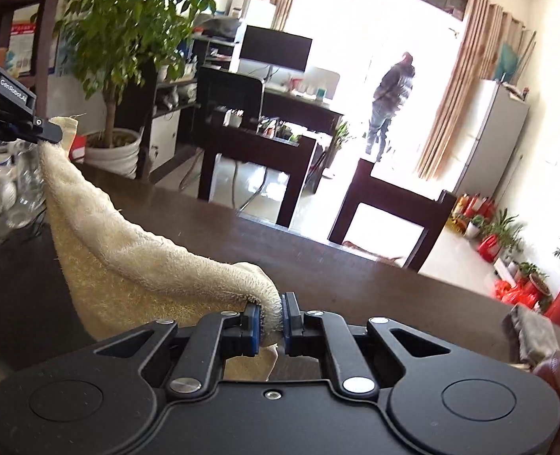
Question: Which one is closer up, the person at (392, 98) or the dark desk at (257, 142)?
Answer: the dark desk

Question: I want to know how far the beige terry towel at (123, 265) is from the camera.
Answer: about 0.14 m

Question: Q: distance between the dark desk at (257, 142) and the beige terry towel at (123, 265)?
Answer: about 0.95 m

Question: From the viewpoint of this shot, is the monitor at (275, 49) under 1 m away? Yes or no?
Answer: no

